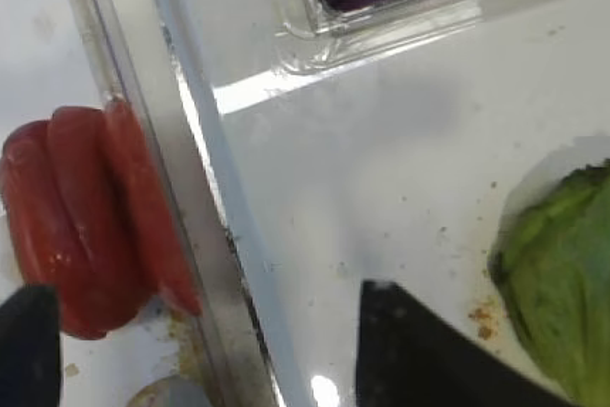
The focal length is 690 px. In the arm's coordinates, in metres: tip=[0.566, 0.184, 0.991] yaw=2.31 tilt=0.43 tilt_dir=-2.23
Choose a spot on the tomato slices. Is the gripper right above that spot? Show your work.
Tomato slices: pixel (97, 226)
Spot straight below the gripper: (235, 258)
Offset right in the image: about -0.045 m
Offset up in the image: about 0.015 m
Image right, in the arm's axes = (cos(yaw), sin(yaw)) = (cos(2.31), sin(2.31)) = (-0.674, 0.739)
Image up, in the arm's axes = (-sin(yaw), cos(yaw)) = (-0.739, -0.674)
Move = offset right * image right + offset up * image up = -0.045 * (-0.674, 0.739) + 0.015 * (-0.739, -0.674) = (0.019, -0.043) m
Target = tip + move = (0.566, 0.184) + (0.019, -0.043) = (0.585, 0.141) m
Distance to move = sqrt(0.019^2 + (-0.043)^2) = 0.047 m
Lined up (within 0.02 m)? 0.047 >= 0.02, so no
